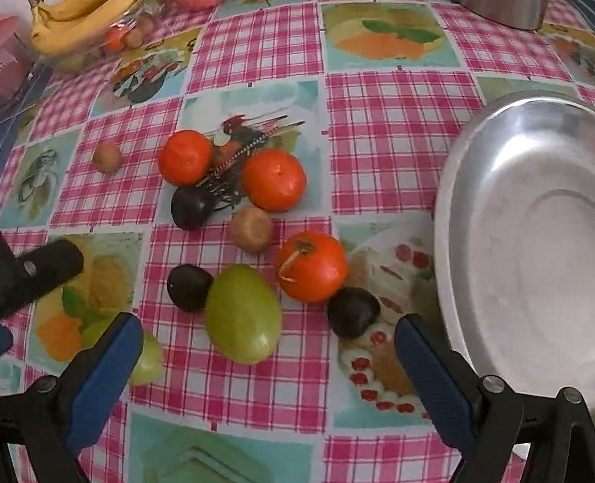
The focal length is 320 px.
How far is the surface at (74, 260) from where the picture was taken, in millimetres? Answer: About 113 millimetres.
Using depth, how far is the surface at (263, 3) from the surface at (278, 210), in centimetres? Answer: About 27 centimetres.
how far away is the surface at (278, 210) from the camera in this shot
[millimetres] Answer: About 183 millimetres.
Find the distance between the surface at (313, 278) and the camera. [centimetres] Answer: About 15 centimetres.
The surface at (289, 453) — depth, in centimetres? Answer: About 15 centimetres.
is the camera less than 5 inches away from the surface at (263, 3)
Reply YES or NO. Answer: NO.
